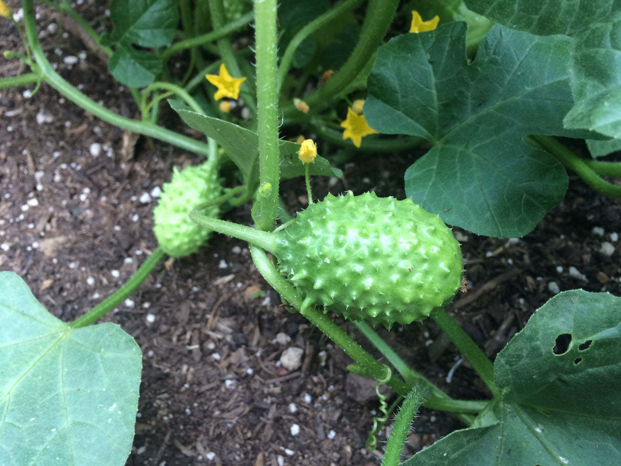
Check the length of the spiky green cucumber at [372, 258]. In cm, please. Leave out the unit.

5.6

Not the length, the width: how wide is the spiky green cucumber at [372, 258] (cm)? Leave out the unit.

3.7

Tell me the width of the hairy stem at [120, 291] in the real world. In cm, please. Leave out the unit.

0.4

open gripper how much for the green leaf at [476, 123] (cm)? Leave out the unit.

7.7

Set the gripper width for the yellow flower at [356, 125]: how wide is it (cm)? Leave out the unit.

1.8

